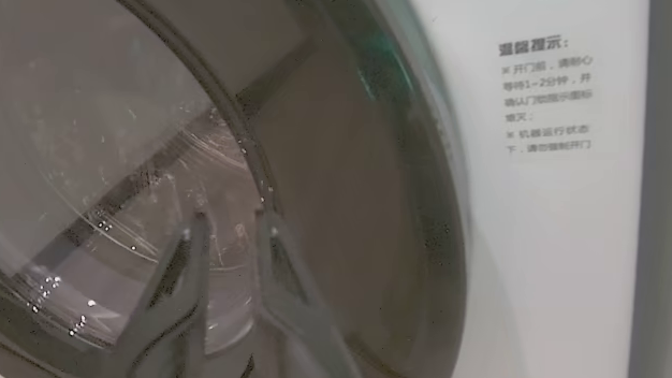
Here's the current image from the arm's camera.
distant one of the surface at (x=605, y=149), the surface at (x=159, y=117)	the surface at (x=159, y=117)
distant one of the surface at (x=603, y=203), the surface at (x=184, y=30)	the surface at (x=603, y=203)
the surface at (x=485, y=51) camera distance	217 mm
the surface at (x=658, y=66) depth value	220 mm
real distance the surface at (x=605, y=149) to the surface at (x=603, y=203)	25 mm
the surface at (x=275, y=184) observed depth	238 mm
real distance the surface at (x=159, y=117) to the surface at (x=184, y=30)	93 mm
